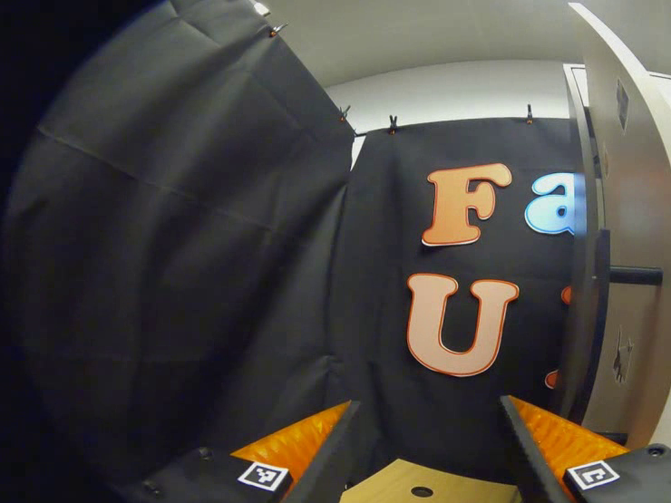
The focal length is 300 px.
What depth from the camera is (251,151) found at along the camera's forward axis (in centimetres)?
66.8

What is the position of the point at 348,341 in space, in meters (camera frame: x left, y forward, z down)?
(-0.030, 0.861, 0.312)

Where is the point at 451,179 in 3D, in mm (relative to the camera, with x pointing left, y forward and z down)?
(-360, 862, -272)

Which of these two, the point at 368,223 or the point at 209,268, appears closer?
the point at 209,268

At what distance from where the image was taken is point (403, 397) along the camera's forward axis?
78.8 cm

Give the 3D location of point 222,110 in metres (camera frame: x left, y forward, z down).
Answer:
(0.288, 0.558, -0.357)

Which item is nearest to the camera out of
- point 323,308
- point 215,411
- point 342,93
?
point 215,411

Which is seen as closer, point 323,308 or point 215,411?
point 215,411

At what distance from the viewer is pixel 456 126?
927 mm

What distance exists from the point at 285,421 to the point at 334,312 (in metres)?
0.411

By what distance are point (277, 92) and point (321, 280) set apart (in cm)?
63.1

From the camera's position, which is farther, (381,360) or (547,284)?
(381,360)

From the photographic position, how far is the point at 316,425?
110mm

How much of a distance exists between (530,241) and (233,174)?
0.782m

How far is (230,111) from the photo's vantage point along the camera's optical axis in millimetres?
579

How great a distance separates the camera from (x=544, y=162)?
68.0cm

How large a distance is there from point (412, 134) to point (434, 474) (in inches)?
53.75

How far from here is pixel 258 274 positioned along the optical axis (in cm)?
72.1

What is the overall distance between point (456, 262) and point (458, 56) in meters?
1.779

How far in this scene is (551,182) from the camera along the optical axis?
0.640 meters

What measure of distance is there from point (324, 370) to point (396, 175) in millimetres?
785

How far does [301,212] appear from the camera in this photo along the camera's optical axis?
0.847 metres

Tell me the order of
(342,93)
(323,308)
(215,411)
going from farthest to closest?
1. (342,93)
2. (323,308)
3. (215,411)
